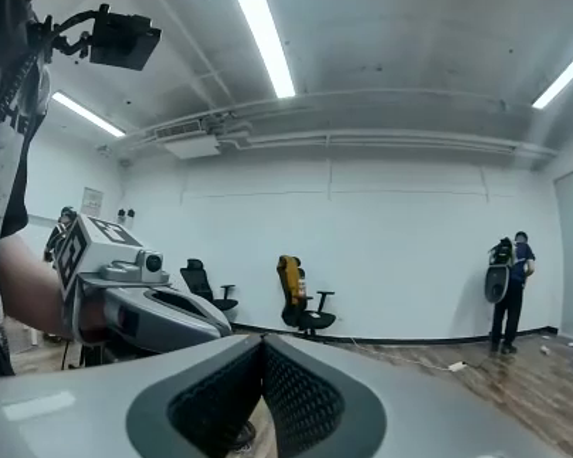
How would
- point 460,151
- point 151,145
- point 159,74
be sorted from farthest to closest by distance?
point 151,145
point 460,151
point 159,74

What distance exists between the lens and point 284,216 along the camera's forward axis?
130.10 inches

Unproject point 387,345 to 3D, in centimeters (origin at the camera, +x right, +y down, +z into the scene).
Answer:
(144.3, 161.8, 267.4)

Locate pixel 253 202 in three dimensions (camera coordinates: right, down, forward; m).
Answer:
(-0.543, -0.445, 3.452)

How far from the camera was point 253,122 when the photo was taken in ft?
10.84

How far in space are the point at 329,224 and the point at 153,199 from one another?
351.3 centimetres

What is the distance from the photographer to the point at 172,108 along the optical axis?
3.04 meters

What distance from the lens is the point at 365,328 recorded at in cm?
281.6

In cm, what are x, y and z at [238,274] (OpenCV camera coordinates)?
(-75.2, 72.7, 330.9)

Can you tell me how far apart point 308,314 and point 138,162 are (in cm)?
484.4

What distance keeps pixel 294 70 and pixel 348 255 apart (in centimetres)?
270.8

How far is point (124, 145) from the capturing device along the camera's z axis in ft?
11.36

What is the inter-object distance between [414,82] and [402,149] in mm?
1046

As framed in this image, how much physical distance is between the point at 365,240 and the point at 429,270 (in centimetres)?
102.1

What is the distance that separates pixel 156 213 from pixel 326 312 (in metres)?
3.66

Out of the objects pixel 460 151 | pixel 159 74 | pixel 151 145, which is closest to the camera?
pixel 159 74

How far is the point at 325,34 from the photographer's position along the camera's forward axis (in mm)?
2076

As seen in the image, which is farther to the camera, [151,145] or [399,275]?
[151,145]

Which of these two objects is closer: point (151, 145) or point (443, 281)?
point (443, 281)

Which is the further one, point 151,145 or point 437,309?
point 151,145

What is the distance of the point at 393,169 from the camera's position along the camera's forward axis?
3.07m

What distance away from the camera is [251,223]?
3.40 m

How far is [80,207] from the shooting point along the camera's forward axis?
3.17 m
